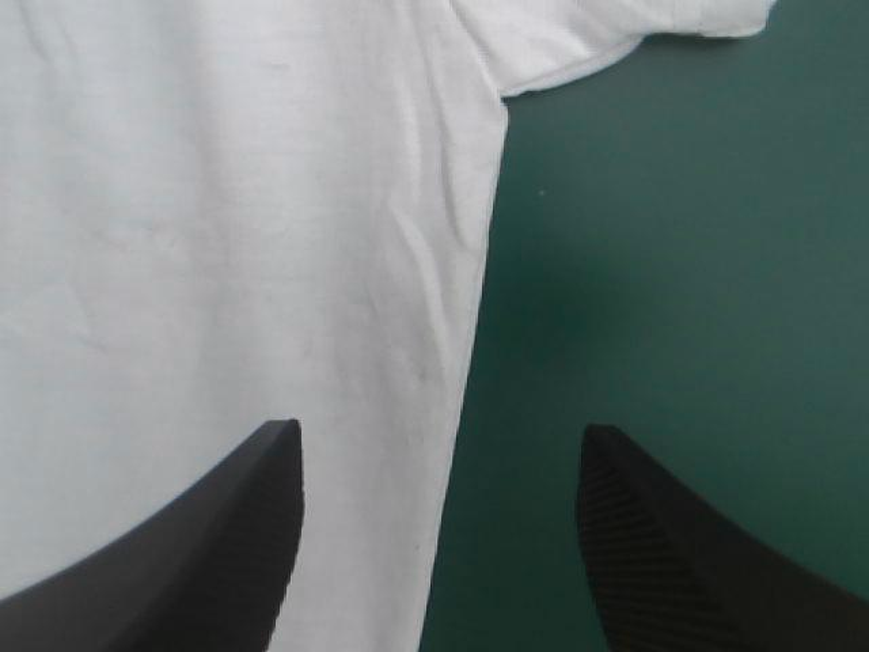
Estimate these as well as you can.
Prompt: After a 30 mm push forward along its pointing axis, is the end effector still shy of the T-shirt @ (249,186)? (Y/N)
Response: Y.

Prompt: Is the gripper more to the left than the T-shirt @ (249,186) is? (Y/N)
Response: N.

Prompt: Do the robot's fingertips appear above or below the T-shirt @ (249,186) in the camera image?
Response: Below.

